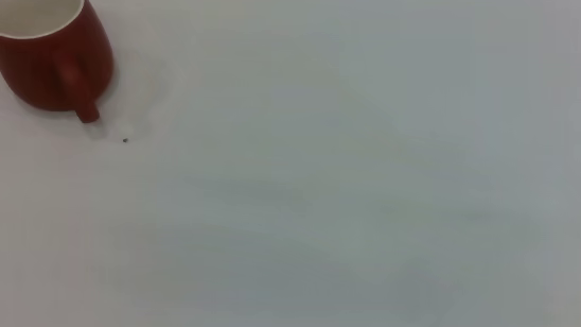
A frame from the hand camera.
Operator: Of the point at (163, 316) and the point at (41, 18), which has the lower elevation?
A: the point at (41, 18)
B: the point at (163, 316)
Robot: B
